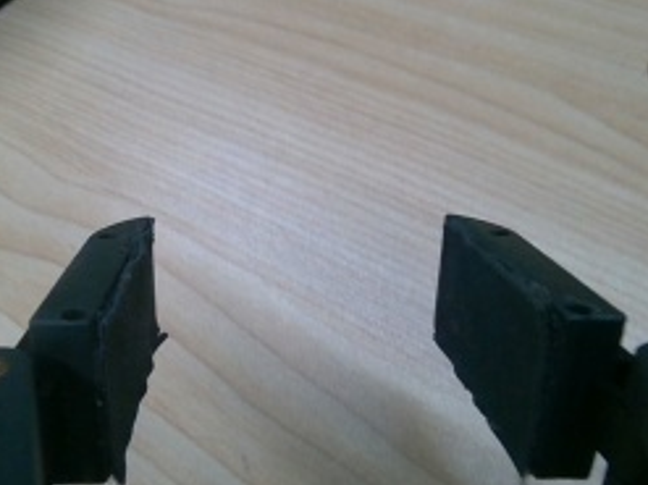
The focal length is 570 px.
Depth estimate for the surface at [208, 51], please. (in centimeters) Around 19.5 cm.
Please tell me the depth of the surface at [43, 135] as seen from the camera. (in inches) Approximately 7.0 in.
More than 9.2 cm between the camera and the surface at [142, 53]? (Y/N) Y
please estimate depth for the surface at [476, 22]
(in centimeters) Close to 19.6 cm.
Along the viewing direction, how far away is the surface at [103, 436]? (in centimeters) It's 6.3 cm away.
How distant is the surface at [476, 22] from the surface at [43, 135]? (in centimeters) Just about 14.9 cm.
